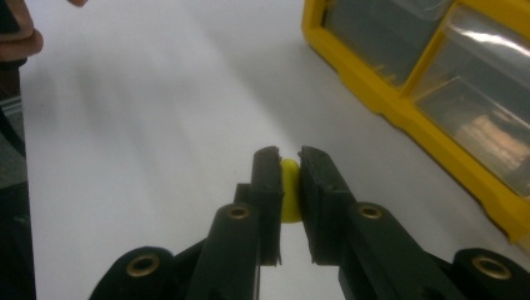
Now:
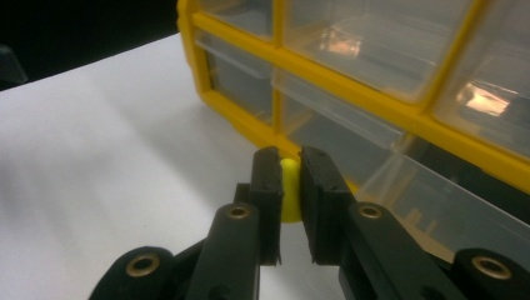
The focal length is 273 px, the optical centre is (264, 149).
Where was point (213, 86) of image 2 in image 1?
[323, 23]
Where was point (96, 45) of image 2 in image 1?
out of view
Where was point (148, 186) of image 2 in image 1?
[237, 127]
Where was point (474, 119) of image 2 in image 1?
out of view
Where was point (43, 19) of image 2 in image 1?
out of view
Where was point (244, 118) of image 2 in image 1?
[360, 68]
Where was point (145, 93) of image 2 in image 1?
[236, 17]
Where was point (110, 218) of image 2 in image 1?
[195, 154]
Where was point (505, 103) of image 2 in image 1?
out of view
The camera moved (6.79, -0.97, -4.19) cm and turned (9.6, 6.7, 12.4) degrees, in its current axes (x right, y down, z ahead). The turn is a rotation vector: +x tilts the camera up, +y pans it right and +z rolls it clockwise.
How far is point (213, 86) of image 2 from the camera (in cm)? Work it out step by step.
Same point in image 1: (323, 23)
Lens distortion: small
Without the rotation = (323, 23) rotated by (-9.6, -6.7, -12.4) degrees = (266, 70)
Parallax in x = 266 − 213 = 53 px
Pixels from centre = 266 − 264 = 2 px
Depth = (focal length × move right − pixels from centre × move ahead) / parallax = (273 × 6.79 − 2 × (-4.19)) / 53 = (1853.67 − (-8.38)) / 53 = 1862.05 / 53 = 35.1 cm
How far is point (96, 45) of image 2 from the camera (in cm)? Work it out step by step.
Same point in image 1: out of view, so can't triangulate
Estimated depth ≈ 44.9 cm
